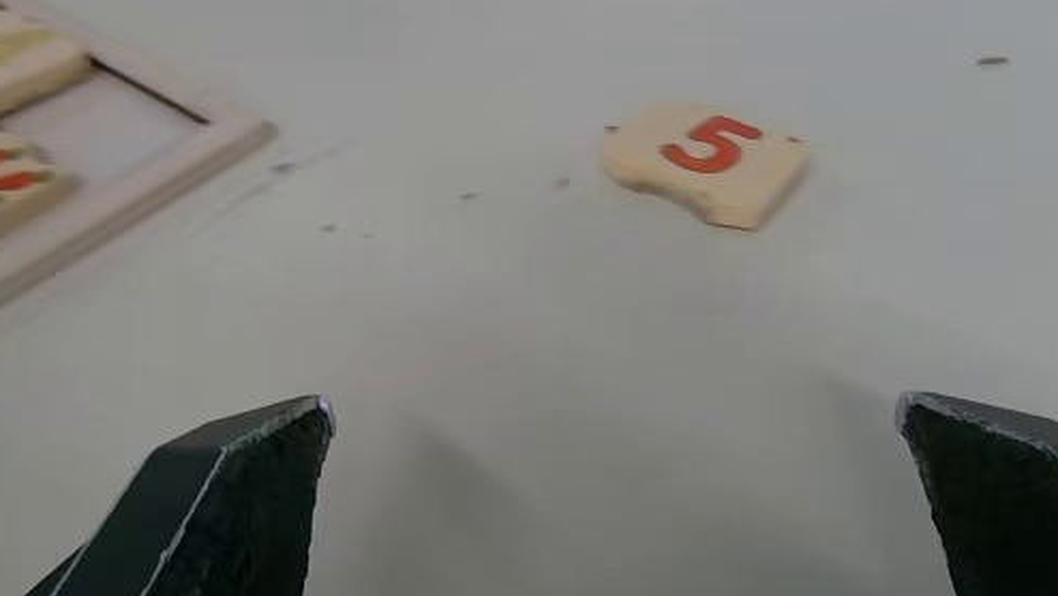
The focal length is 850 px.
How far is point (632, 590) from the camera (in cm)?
10.9
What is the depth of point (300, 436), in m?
0.092
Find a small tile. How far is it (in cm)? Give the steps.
Location: (694, 155)
Opposite edges: (609, 131), (787, 192)
Span in pixels = sqrt((787 - 609)**2 + (192 - 131)**2) = 188 px
Actual span ~ 3.8 cm
Depth = focal length * actual span / span in pixels = 850 * 3.8 / 188 = 17.2 cm
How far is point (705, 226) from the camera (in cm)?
15.7
